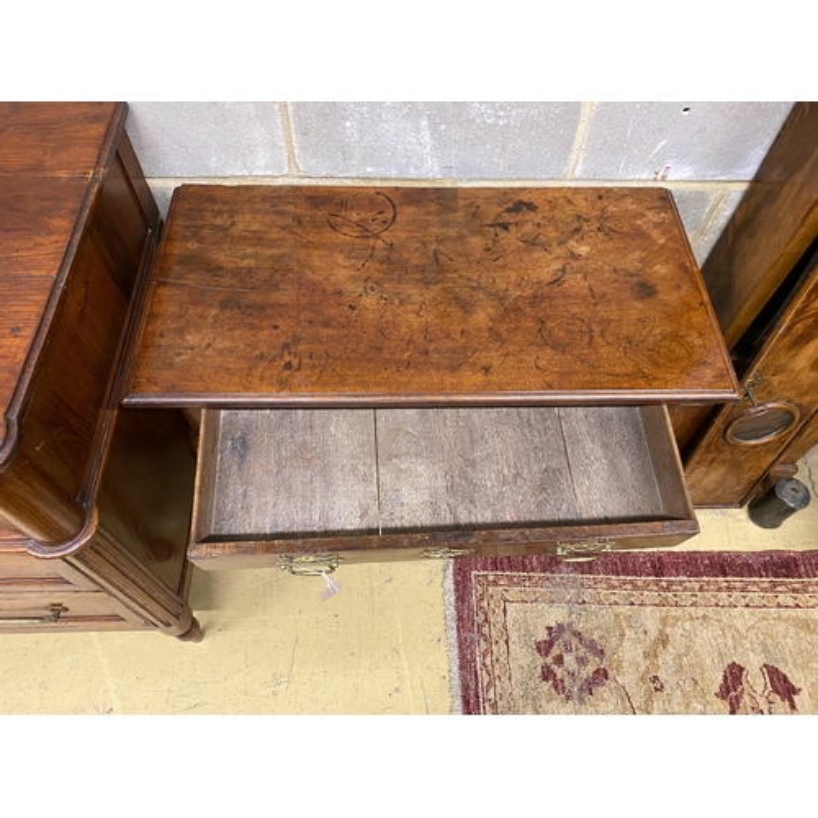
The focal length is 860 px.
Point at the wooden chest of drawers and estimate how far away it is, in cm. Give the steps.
Pixel: (429, 368)
Edges: (134, 364), (733, 378)
Apparent span = √((733 − 134)² + (378 − 364)²) = 599 px
Actual span ≈ 85.7 cm
Distance from the camera = focal length × actual span / apparent span = 860 × 85.7 / 599 = 123.0 cm
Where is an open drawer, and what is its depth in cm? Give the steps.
Pixel: (434, 485)
Edges: (198, 489), (679, 480)
Apparent span = √((679 − 198)² + (489 − 480)²) = 481 px
Actual span ≈ 73.2 cm
Distance from the camera = focal length × actual span / apparent span = 860 × 73.2 / 481 = 130.9 cm
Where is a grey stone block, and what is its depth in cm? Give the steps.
Pixel: (435, 141)
Edges: (295, 138), (573, 141)
Apparent span = √((573 − 295)² + (141 − 138)²) = 278 px
Actual span ≈ 41.3 cm
Distance from the camera = focal length × actual span / apparent span = 860 × 41.3 / 278 = 127.8 cm
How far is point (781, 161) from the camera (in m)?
1.250
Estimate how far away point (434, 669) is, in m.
1.575
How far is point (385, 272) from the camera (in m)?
1.216
